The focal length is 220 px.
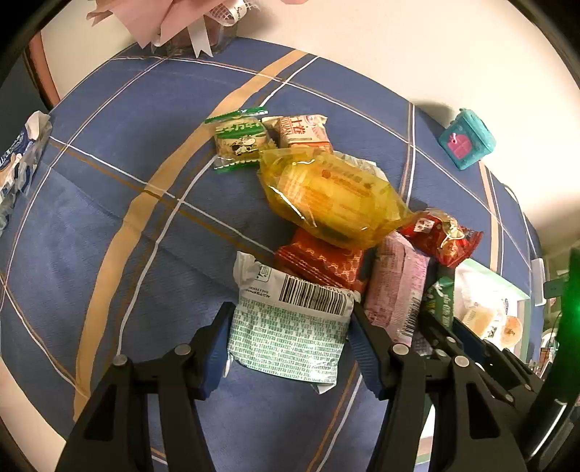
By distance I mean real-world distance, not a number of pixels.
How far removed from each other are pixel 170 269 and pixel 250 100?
20.9 cm

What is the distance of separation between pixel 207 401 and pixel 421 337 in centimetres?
17.9

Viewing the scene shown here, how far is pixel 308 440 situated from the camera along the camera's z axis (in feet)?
0.45

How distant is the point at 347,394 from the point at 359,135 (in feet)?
0.90

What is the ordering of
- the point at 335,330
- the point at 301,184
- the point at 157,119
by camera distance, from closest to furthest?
the point at 335,330 < the point at 301,184 < the point at 157,119

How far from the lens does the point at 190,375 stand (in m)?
0.06

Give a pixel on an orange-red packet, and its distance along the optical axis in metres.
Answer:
(323, 261), 0.148 metres

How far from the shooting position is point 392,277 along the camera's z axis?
6.29 inches

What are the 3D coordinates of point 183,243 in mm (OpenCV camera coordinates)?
(-84, -5, 163)

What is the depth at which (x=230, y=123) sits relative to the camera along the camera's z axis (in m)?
0.18

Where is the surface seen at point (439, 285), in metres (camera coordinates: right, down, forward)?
(0.129, 0.031, 0.159)

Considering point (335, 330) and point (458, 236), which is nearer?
point (335, 330)

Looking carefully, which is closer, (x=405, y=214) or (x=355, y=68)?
(x=405, y=214)

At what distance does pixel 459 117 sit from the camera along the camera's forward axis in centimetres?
22.5

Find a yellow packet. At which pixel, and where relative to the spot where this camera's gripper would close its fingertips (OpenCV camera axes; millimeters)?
[334, 196], offset (27, -66, -2)

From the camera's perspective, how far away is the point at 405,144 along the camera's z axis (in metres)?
0.25

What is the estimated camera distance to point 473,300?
0.682 ft

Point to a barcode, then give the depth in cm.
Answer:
[313, 296], 10.1 cm

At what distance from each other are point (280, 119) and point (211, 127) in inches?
2.96

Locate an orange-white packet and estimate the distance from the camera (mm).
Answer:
(305,131), 177 mm

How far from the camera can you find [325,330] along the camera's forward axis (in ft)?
0.32
